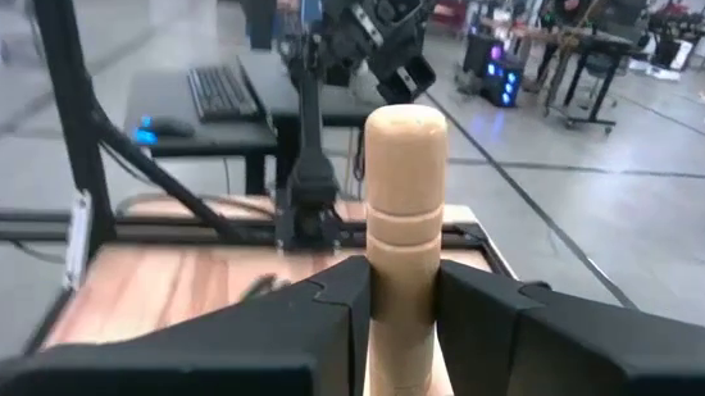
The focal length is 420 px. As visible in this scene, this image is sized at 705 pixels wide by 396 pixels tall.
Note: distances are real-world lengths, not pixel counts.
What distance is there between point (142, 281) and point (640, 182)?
3932 mm

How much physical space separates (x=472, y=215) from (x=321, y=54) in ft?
1.869

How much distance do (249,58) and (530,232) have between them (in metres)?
1.982

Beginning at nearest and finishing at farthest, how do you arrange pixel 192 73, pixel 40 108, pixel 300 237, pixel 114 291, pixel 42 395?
pixel 42 395, pixel 114 291, pixel 300 237, pixel 192 73, pixel 40 108

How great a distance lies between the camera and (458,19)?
218.32 inches

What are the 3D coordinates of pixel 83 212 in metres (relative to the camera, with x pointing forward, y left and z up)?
(0.671, 0.429, -0.023)

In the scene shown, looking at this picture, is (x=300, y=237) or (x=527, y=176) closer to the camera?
(x=300, y=237)

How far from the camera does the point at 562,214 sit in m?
2.803

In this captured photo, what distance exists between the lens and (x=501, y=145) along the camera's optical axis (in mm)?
3713

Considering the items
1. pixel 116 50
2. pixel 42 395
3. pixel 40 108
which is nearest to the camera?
pixel 42 395

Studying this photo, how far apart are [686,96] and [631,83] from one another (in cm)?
69.8

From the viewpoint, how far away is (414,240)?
0.092 metres

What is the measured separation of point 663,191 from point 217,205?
3783 mm

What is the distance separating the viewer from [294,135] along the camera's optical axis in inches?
41.93

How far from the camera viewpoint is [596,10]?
404.9 cm

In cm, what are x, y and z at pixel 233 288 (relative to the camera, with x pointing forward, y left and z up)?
(68.6, 19.5, -15.0)

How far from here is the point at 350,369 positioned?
6.3 centimetres

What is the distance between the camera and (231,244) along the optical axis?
0.776 metres

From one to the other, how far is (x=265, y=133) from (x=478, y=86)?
4.386 meters

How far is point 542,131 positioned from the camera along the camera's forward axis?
13.741 feet

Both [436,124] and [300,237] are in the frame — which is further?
[300,237]

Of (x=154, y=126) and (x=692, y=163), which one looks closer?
(x=154, y=126)

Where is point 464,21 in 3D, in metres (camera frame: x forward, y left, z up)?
(5.512, -1.498, 2.354)
